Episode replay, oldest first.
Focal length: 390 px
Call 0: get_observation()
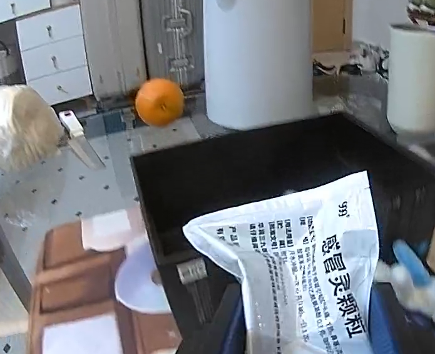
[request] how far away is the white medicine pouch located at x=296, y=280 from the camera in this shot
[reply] The distance from the camera to the white medicine pouch located at x=296, y=280 is 120 mm.
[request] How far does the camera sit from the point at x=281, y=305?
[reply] Looking through the camera, the point at x=281, y=305 is about 115 mm away.
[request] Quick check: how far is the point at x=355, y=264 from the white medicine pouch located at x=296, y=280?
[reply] As the crow flies, the point at x=355, y=264 to the white medicine pouch located at x=296, y=280 is 20 mm.
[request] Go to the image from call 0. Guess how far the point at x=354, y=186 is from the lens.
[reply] The distance between the lens and the point at x=354, y=186 is 129 mm.
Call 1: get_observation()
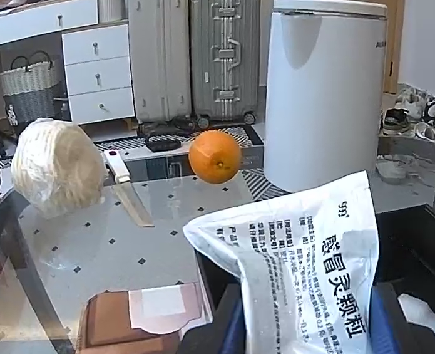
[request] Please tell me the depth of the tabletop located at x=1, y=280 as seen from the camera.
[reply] From the lens, the tabletop located at x=1, y=280 is about 332 mm away.
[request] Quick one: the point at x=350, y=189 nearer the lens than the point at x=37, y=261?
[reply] Yes.
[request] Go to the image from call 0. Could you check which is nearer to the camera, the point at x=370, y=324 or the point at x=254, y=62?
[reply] Depth-wise, of the point at x=370, y=324 and the point at x=254, y=62, the nearer is the point at x=370, y=324.
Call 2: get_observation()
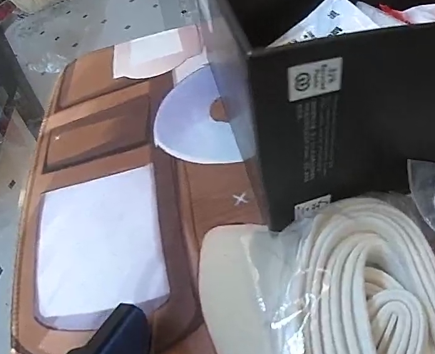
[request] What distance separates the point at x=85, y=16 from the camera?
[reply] Measured from the camera, the point at x=85, y=16 is 302 mm away.
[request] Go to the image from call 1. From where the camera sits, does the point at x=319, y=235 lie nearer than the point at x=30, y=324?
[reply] Yes.
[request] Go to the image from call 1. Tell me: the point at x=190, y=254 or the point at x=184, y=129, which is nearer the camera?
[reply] Between the point at x=190, y=254 and the point at x=184, y=129, the one that comes first in depth is the point at x=190, y=254.
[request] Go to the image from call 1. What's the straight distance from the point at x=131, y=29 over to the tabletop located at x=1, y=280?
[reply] The point at x=131, y=29 and the tabletop located at x=1, y=280 sit about 1650 mm from each other.
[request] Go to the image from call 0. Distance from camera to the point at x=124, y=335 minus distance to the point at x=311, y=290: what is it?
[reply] The camera's distance to the point at x=124, y=335 is greater than its distance to the point at x=311, y=290 by 106 mm.
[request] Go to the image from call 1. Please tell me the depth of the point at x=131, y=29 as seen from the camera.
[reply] The point at x=131, y=29 lies at roughly 1756 mm from the camera.
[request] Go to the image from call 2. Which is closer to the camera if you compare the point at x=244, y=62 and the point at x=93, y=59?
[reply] When the point at x=244, y=62 and the point at x=93, y=59 are compared by distance to the camera, the closer is the point at x=244, y=62.
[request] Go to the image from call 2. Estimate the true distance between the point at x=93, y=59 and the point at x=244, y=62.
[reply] The estimated distance from the point at x=244, y=62 to the point at x=93, y=59 is 191 mm.
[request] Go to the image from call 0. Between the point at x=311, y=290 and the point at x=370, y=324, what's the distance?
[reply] The 3D distance between the point at x=311, y=290 and the point at x=370, y=324 comes to 22 mm.
